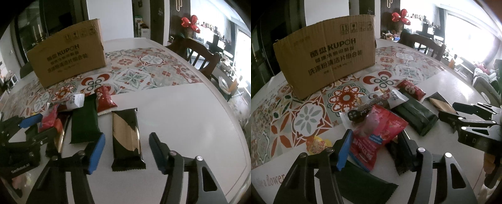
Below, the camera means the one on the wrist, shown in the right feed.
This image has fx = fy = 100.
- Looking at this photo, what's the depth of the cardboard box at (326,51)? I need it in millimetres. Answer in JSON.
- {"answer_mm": 151}
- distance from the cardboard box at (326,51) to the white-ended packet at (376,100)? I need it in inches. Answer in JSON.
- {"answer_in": 5.5}
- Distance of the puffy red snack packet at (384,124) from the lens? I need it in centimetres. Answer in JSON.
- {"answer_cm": 11.2}
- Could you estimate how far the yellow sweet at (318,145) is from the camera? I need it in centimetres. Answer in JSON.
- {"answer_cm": 10.4}
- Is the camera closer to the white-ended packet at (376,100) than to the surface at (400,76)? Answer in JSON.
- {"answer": true}
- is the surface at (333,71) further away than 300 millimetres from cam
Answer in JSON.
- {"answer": false}
